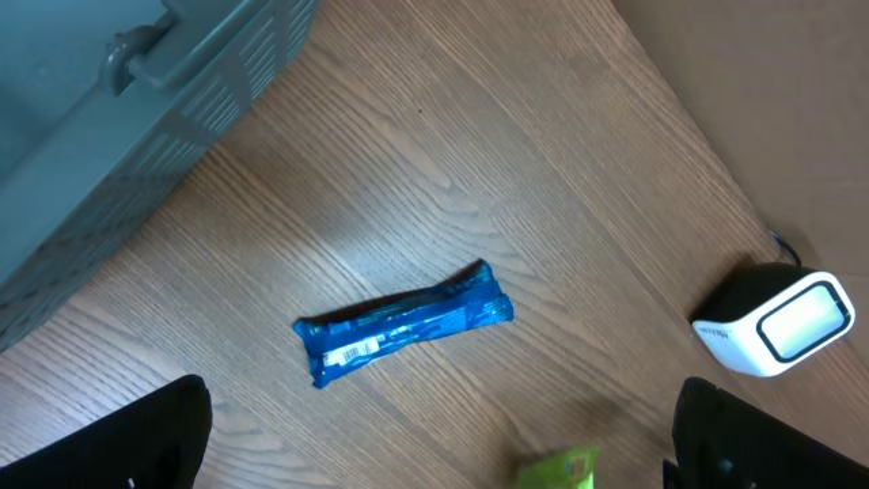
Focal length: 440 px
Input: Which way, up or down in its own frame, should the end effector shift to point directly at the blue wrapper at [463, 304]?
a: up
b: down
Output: b: down
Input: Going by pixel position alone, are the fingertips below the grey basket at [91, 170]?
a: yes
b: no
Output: a: yes
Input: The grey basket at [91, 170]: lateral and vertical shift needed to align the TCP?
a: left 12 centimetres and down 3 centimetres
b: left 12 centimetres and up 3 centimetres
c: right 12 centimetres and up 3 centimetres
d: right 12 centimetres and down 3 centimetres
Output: b: left 12 centimetres and up 3 centimetres
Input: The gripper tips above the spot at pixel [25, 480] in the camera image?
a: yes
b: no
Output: a: yes
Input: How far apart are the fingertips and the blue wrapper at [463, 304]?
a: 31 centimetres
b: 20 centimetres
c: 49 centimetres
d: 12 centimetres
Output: a: 31 centimetres
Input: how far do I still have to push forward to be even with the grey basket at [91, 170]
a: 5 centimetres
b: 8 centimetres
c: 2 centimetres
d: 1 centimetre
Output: b: 8 centimetres
